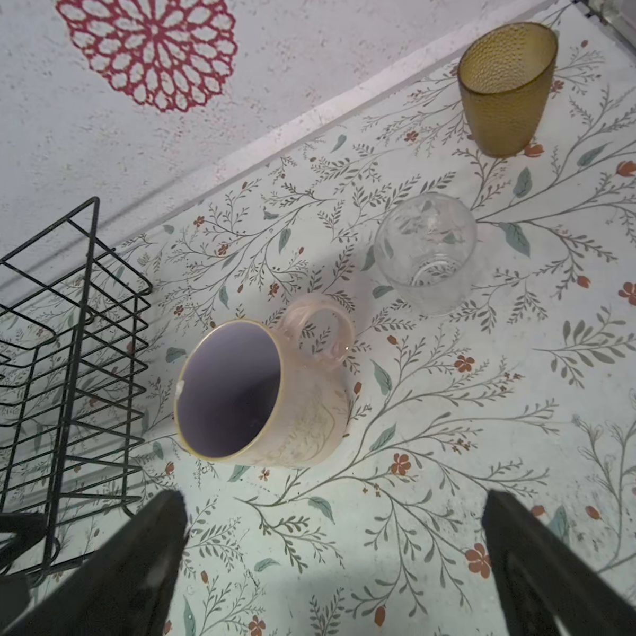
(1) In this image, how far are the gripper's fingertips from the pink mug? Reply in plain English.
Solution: The gap is 0.12 metres.
